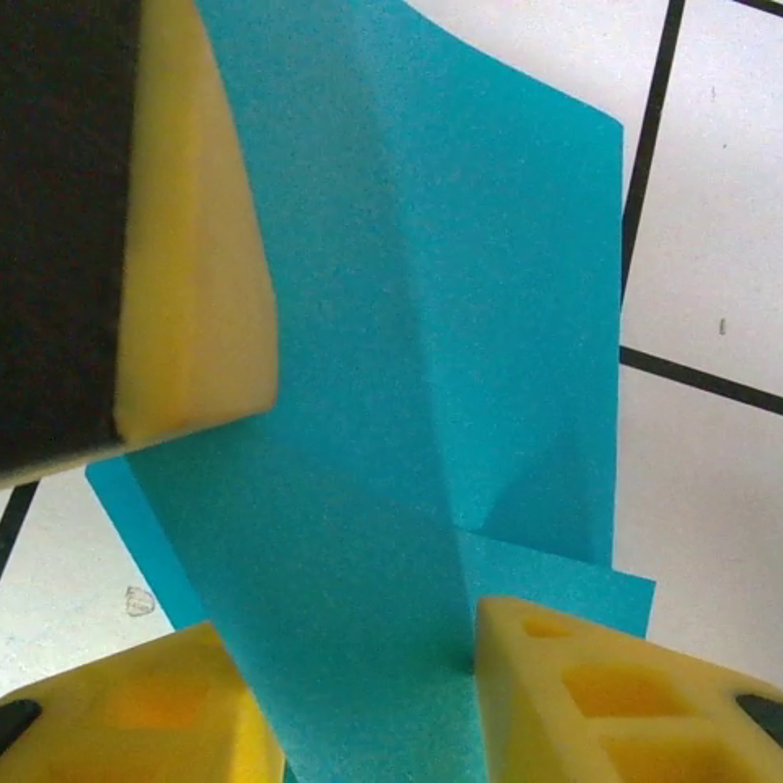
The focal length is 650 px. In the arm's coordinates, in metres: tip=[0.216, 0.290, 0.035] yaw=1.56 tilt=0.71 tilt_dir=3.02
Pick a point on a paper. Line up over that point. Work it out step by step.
Paper: at (467, 327)
Going straight down, the gripper lands at: (368, 619)
Gap right in the picture: about 0.019 m
Gap up in the picture: about 0.055 m
Picture right, in the arm's axes = (cos(yaw), sin(yaw)) = (cos(1.56), sin(1.56)) = (0.011, 1.000)
Picture up, in the arm's axes = (-sin(yaw), cos(yaw)) = (-1.000, 0.011)
Move = gap right * picture right + gap up * picture up = 0.019 * (0.011, 1.000) + 0.055 * (-1.000, 0.011) = (-0.055, 0.020) m
New position = tip + move = (0.216, 0.290) + (-0.055, 0.020) = (0.161, 0.310) m
Length of the move = sqrt((-0.055)^2 + 0.020^2) = 0.059 m
Lined up to begin with (within 0.02 m)? 0.059 >= 0.02, so no
